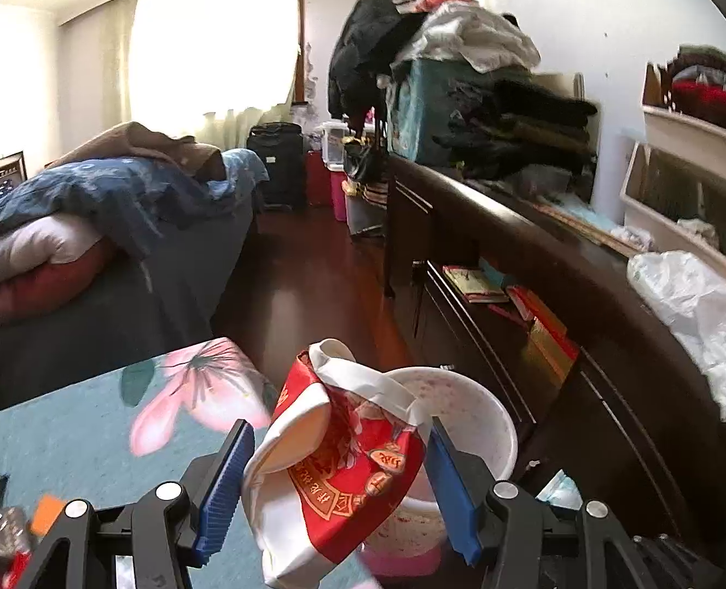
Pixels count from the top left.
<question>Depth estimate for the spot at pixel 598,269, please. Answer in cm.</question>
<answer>33.1 cm</answer>
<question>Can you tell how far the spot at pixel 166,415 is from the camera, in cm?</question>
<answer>26.1 cm</answer>
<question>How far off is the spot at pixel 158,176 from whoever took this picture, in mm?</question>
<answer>588 mm</answer>
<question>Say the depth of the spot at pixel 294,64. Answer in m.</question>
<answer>2.314 m</answer>
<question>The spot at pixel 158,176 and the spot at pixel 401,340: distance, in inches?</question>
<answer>38.6 in</answer>
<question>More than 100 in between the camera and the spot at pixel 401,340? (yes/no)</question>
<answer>no</answer>
